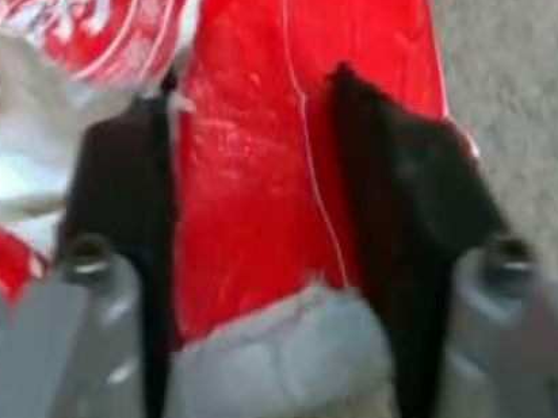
1. I'd like to know which is nearer the camera: the surface at (168, 12) or the surface at (438, 149).
the surface at (438, 149)
2. What is the distance between the camera and the surface at (495, 323)?
8.7 cm
3. What is the depth value of the surface at (397, 153)?
10.7 cm
4. please estimate depth for the surface at (115, 191)
9.8 cm
